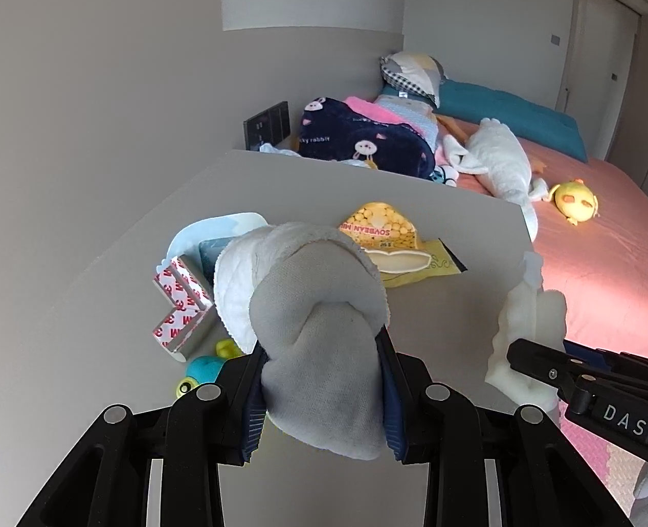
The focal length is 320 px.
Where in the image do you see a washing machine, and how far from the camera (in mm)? not in frame
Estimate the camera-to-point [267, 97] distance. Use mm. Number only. 574
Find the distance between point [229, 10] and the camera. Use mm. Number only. 371
